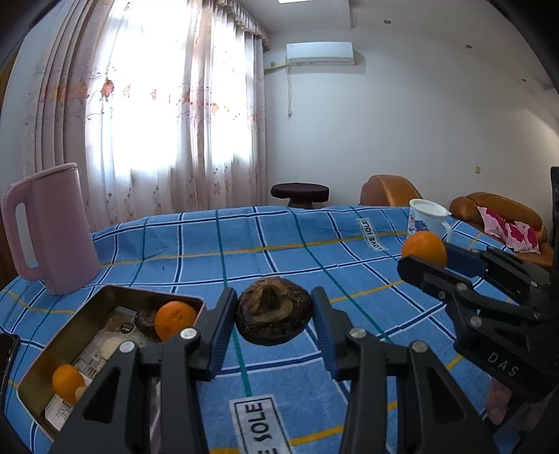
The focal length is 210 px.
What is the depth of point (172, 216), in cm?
40.9
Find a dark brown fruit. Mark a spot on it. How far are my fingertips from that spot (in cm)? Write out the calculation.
Where the fingertips would meet: at (272, 294), depth ≈ 13.1 cm
Dark brown fruit: at (274, 309), depth ≈ 10.0 cm
Forward = object depth − fingertip depth = 10.0 − 13.1 = -3.1 cm
Right of the fingertips ≈ 0.1 cm
Down from the fingertips ≈ 0.0 cm
Total distance = √(forward² + right² + down²) = √((-3.1)² + 0.1² + 0.0²) = 3.1 cm
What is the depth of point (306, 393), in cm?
14.4
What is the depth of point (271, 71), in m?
2.090
